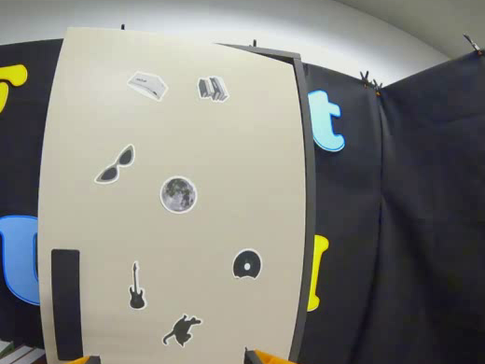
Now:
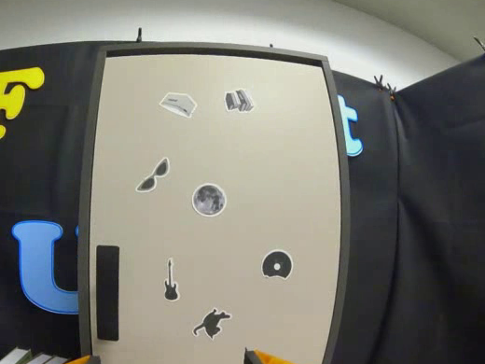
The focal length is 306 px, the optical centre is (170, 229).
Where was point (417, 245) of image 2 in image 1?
[400, 243]
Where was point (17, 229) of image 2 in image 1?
[0, 223]
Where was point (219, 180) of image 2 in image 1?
[189, 173]
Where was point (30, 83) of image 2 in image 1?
[13, 80]
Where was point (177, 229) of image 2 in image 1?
[144, 226]
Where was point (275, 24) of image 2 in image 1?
[262, 20]
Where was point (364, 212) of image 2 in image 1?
[346, 209]
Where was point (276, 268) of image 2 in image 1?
[246, 268]
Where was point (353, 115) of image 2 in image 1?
[335, 110]
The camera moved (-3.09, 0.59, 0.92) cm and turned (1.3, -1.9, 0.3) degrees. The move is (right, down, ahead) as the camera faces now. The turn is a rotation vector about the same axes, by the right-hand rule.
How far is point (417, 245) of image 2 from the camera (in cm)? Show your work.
Match in image 1: (400, 243)
Lens distortion: too large to triangulate
Estimated depth ≈ 87.4 cm
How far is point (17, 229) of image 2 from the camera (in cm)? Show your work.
Match in image 1: (0, 223)
Lens distortion: too large to triangulate
Estimated depth ≈ 82.7 cm
